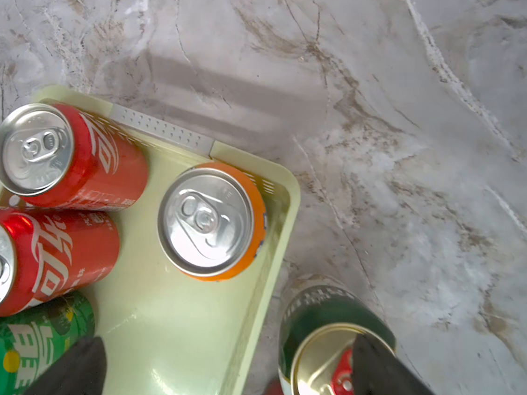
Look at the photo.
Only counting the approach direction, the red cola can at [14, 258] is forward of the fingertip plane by 8.1 centimetres.
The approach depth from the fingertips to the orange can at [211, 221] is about 7.9 centimetres.
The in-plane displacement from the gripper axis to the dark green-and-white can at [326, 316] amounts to 5.1 centimetres right and 5.0 centimetres down.
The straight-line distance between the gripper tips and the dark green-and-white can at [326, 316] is 9.0 centimetres.
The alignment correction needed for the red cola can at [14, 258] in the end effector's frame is 12.7 centimetres left and 3.7 centimetres down.
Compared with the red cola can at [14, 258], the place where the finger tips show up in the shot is lower.
